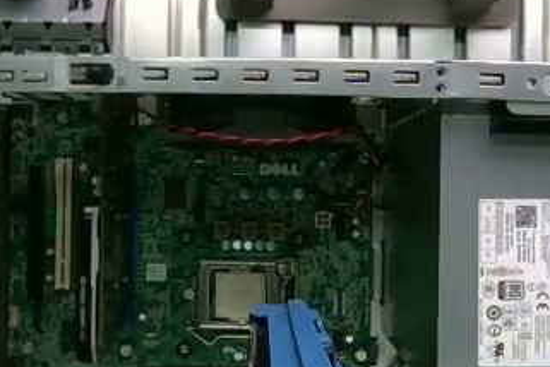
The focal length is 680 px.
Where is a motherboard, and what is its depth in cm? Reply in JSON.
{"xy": [155, 230], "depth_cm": 45.2}
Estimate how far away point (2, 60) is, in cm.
29.6
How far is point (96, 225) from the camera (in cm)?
38.2
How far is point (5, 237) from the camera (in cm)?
45.0
